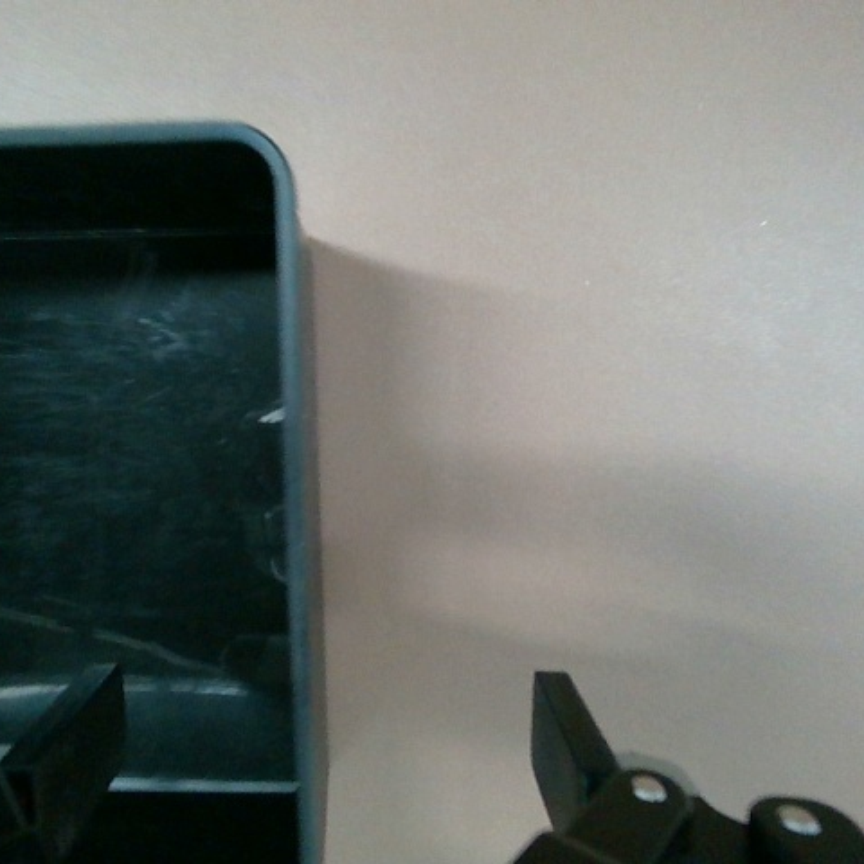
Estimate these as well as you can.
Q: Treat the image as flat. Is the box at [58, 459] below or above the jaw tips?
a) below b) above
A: b
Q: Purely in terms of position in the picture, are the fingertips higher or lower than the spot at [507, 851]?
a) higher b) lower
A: a
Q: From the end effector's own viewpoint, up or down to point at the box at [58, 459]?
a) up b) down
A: a
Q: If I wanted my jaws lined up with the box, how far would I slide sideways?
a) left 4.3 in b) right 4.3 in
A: a
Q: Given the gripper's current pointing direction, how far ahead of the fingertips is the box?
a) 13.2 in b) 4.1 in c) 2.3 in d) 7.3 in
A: b
